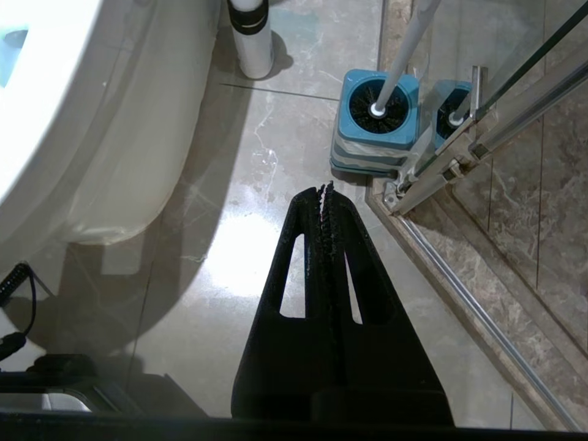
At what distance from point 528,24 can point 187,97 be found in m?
0.507

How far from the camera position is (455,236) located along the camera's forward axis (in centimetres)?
62.4

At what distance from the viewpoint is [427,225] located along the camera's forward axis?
624 mm

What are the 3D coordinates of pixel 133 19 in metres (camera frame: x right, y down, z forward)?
(-0.143, -0.179, 0.348)

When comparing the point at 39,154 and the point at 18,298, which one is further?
the point at 18,298

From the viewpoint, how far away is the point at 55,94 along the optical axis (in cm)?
27.0

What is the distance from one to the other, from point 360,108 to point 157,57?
0.876 ft

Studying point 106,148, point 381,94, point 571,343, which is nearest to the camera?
point 106,148

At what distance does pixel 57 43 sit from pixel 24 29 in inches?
10.53

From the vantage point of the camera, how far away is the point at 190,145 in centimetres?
68.8

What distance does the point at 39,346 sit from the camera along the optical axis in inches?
24.81

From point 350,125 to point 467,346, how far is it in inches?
15.72

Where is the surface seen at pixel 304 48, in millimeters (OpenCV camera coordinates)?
(19, -316, 731)

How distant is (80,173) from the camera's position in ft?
1.175

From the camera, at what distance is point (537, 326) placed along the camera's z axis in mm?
605

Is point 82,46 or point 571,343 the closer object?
point 82,46

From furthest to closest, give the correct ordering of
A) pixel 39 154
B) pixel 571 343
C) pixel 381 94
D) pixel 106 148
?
pixel 571 343, pixel 381 94, pixel 106 148, pixel 39 154

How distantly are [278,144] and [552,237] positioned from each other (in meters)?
0.476

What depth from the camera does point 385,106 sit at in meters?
0.531

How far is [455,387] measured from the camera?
62.1 centimetres

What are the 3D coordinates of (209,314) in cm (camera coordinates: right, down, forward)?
(-13.8, 15.4, 64.4)
